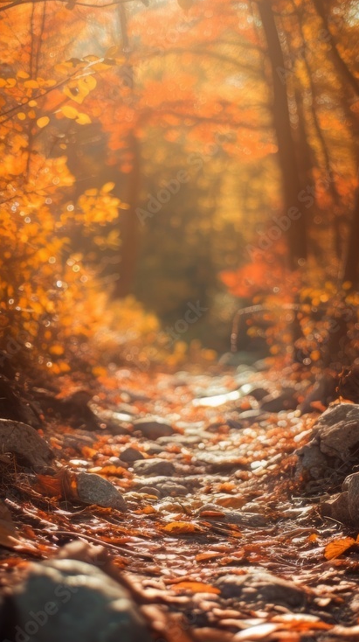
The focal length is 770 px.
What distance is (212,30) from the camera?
14334mm

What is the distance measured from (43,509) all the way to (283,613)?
1902 millimetres

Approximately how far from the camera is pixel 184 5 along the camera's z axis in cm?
533

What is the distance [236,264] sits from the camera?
3174 centimetres

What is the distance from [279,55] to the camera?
11.4m

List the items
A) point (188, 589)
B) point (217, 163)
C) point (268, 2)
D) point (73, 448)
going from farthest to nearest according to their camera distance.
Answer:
point (217, 163)
point (268, 2)
point (73, 448)
point (188, 589)

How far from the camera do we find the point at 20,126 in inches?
266

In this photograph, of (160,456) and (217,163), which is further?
(217,163)

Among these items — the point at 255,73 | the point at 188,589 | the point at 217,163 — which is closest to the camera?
the point at 188,589

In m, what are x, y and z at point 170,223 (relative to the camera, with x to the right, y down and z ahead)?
(-0.37, -4.11, 32.71)

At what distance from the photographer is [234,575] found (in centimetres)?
378

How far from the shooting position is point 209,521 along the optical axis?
513 cm

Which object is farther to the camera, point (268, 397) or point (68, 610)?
point (268, 397)

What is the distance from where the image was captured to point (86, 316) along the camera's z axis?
35.4 ft

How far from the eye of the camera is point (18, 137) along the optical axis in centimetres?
644

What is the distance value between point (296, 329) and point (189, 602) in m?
8.71

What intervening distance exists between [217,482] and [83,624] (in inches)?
146

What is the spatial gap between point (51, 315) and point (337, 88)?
5472 millimetres

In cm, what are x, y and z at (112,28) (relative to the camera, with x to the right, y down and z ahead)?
(-115, -501, 1341)

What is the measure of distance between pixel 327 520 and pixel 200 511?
887 millimetres

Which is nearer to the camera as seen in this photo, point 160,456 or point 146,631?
point 146,631

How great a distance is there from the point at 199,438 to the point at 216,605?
5.02 m

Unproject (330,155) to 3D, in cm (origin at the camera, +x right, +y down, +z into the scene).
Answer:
(266, -291, 1361)
